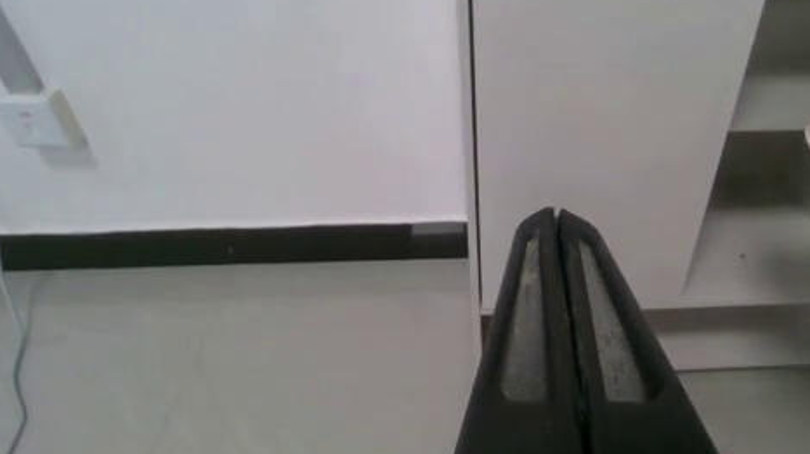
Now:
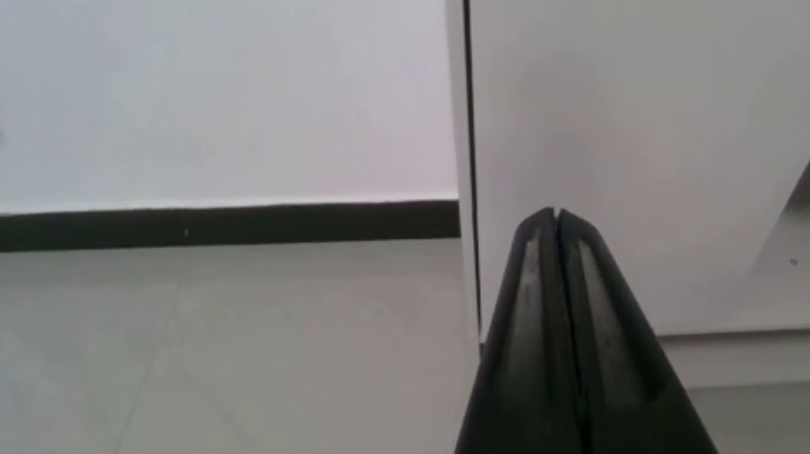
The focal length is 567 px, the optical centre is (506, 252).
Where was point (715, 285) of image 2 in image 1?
[667, 257]
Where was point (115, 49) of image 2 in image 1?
[197, 94]
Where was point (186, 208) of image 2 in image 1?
[234, 229]
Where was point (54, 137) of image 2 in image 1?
[136, 167]
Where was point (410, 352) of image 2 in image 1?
[421, 344]
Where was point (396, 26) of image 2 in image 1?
[415, 75]
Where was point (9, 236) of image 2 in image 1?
[83, 254]
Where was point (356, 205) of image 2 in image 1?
[377, 225]
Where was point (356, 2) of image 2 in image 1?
[386, 57]
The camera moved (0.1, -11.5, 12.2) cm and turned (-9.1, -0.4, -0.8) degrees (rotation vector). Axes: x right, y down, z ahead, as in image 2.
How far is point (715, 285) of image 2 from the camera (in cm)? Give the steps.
In image 1: (667, 257)
Lens distortion: small
Corrected for the turn = (667, 257) rotated by (9.1, 0.4, 0.8) degrees = (674, 169)
Parallax in y = 169 - 285 = -116 px
Pixels from centre = 169 - 252 = -83 px
Depth = (focal length × move down - pixels from centre × move ahead) / parallax = (567 × (-11.5) - (-83) × 12.2) / (-116) = (-6520.5 - (-1012.6)) / (-116) = -5507.9 / (-116) = 47.5 cm
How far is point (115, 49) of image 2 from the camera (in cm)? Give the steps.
In image 1: (197, 94)
Lens distortion: small
Corrected for the turn = (197, 94) rotated by (9.1, 0.4, 0.8) degrees = (187, -12)
Parallax in x = 187 - 115 = 72 px
Pixels from centre = 187 - 506 = -319 px
Depth = (focal length × move right - pixels from centre × move ahead) / parallax = (567 × 0.1 - (-319) × 12.2) / 72 = (56.7 - (-3891.8)) / 72 = 3948.5 / 72 = 54.8 cm
